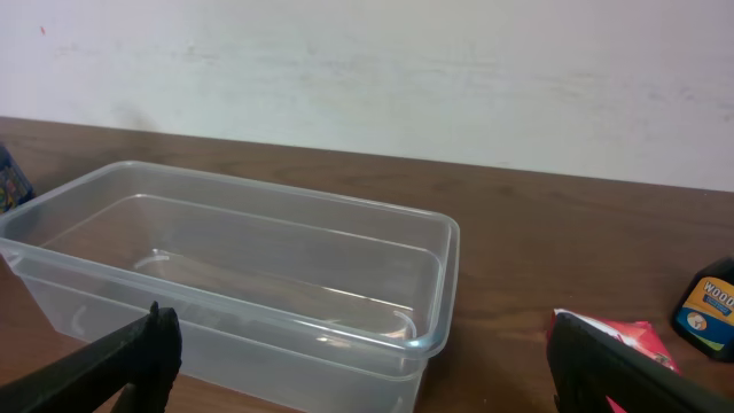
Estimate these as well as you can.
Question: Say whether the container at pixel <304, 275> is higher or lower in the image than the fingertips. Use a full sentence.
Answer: The container at pixel <304, 275> is higher in the image.

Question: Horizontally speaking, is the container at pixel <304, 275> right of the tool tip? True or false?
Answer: False.

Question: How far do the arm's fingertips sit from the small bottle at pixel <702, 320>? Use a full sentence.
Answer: The fingertips are 13.4 inches from the small bottle at pixel <702, 320>.

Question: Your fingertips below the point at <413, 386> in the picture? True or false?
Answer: False.

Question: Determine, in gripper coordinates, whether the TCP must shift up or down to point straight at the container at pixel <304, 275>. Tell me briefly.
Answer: It's down in the gripper's frame.

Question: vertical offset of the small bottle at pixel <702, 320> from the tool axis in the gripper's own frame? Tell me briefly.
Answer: Move the gripper 5.3 inches down.

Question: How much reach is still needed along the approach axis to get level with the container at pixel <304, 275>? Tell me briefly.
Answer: The container at pixel <304, 275>: 8.5 inches.

